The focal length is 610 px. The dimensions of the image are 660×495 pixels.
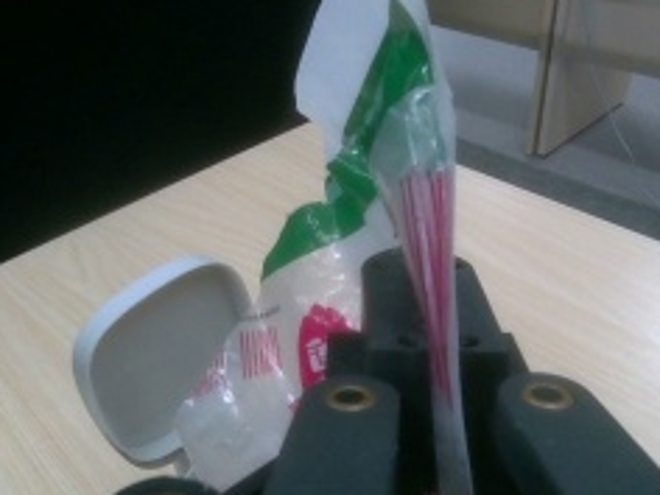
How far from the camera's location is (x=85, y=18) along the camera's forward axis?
2.167ft

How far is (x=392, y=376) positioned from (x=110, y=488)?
0.333 m

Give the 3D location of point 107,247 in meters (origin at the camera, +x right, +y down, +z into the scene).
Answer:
(-0.198, 0.000, 0.551)

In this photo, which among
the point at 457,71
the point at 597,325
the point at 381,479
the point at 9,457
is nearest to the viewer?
the point at 381,479

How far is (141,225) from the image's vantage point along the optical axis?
57.5cm

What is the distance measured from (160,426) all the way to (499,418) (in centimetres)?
20.8

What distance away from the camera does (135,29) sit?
699 mm

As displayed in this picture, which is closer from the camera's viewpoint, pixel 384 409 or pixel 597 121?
pixel 384 409

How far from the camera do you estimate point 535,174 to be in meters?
1.841

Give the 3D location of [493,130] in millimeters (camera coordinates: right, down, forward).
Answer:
(565, -405, 2080)

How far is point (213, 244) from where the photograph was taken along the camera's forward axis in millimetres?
543

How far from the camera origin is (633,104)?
7.080ft

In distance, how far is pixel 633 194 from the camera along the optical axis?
1.723 meters

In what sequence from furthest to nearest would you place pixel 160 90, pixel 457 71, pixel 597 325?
pixel 457 71 > pixel 160 90 > pixel 597 325

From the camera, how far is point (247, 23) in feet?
2.587

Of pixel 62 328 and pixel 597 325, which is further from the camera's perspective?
pixel 62 328

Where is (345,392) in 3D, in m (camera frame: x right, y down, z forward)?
(0.002, 0.017, 0.072)

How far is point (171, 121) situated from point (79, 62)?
0.434 ft

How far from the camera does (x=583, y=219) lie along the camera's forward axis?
1.765 feet

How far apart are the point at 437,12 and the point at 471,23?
12.5 centimetres

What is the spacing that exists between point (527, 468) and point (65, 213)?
2.479ft

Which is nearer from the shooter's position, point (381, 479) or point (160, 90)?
point (381, 479)

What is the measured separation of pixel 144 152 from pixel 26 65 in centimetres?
16.6
